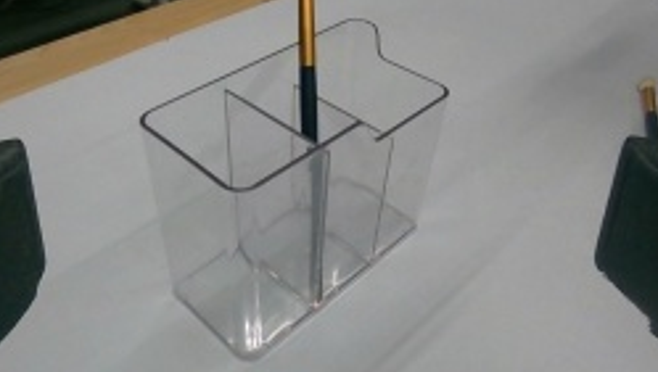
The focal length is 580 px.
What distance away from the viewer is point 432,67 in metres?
0.457

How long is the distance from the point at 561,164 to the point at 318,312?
0.636ft

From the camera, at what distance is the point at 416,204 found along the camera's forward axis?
30.2cm

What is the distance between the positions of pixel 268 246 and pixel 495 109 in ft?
0.848

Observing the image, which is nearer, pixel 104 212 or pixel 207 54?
pixel 104 212

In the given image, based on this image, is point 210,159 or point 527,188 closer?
point 210,159

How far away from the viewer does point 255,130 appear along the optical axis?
0.775 ft

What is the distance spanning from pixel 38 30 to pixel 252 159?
6.471 ft

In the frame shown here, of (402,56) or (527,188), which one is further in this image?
(402,56)

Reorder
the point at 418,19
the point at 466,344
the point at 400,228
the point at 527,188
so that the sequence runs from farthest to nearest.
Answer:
the point at 418,19 > the point at 527,188 > the point at 400,228 > the point at 466,344

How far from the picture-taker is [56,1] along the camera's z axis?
2.067m

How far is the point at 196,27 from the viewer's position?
0.523 meters

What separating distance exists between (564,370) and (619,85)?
0.896 feet

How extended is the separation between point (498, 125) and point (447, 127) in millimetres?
36

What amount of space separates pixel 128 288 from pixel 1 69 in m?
0.287

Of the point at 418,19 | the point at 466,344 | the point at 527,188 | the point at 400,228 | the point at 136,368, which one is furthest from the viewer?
the point at 418,19

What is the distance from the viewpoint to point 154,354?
9.86 inches

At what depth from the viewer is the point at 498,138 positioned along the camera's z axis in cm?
39.0

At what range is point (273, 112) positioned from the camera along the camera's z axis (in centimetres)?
26.7

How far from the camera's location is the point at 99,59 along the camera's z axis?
47.0 centimetres

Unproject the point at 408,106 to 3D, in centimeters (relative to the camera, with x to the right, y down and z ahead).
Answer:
(3.8, -3.8, 28.1)

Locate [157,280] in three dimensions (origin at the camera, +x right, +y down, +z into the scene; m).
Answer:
(-0.086, 0.048, 0.282)

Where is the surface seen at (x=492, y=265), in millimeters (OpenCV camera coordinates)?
(84, 41, 305)
